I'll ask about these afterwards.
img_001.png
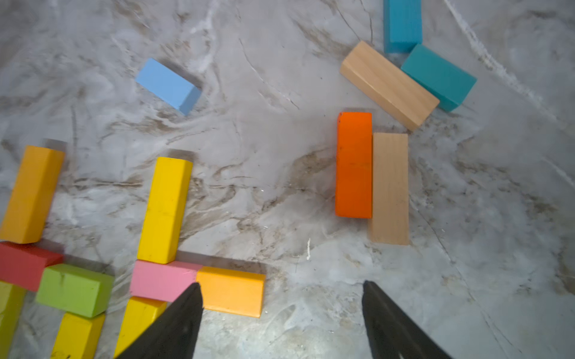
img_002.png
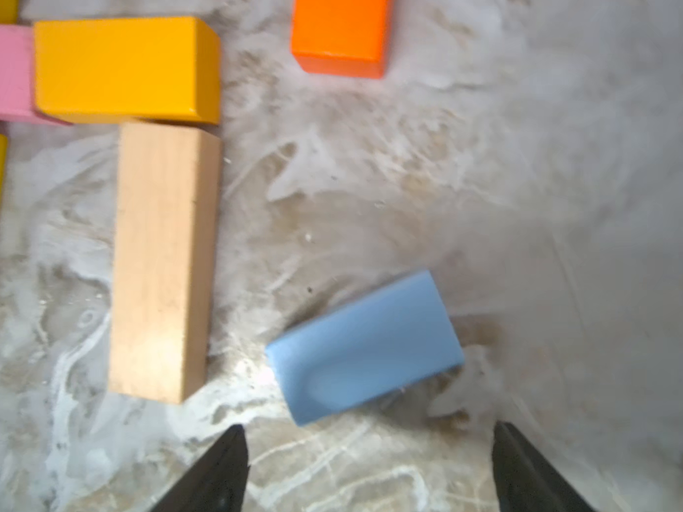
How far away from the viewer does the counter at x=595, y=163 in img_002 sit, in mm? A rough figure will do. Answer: 100 millimetres.
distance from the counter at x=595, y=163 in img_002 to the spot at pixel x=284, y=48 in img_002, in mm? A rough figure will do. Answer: 112 millimetres.
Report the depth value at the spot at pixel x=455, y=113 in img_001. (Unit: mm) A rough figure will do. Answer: 191 millimetres.
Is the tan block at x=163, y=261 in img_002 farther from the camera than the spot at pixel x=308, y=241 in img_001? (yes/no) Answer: No.
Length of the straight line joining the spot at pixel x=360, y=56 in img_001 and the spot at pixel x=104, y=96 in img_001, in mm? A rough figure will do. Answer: 276 millimetres.
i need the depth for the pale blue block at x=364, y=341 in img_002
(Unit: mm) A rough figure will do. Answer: 107 millimetres.
